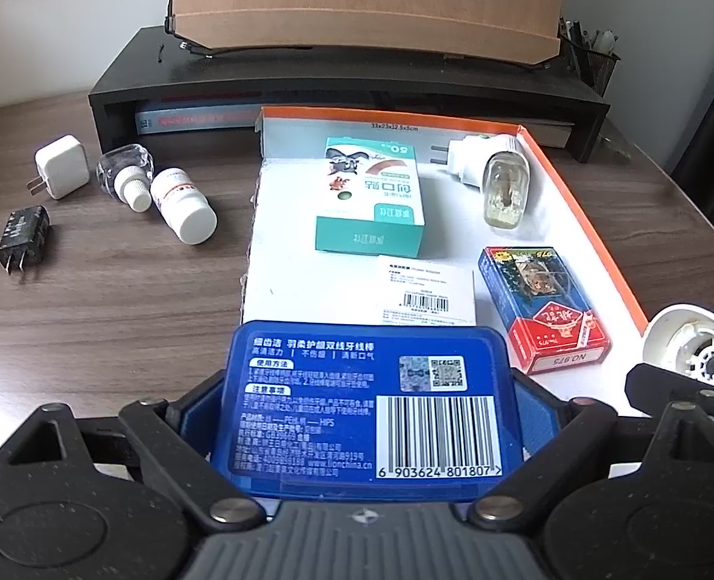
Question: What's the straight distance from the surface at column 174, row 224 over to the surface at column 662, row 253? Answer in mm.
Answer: 412

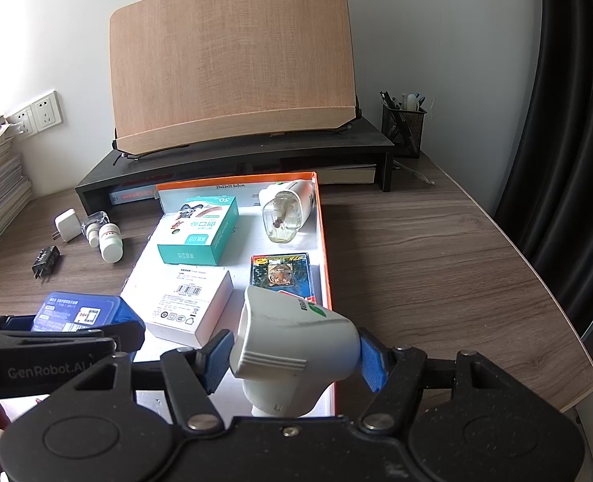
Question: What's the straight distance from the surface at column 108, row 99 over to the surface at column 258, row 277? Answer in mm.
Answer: 530

